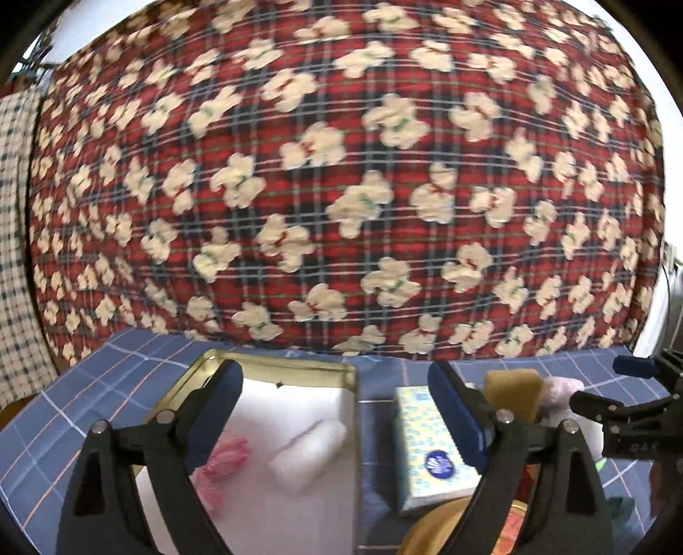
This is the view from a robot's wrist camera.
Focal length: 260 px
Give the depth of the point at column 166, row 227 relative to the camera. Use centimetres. 32.4 cm.
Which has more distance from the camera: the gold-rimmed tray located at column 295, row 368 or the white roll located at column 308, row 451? The gold-rimmed tray.
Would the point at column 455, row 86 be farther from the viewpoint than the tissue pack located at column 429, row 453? Yes.
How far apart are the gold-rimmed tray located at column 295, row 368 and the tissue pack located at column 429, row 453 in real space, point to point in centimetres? 19.0 cm.
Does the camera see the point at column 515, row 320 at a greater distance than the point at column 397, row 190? Yes.
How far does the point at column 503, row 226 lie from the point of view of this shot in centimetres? 29.9 cm.
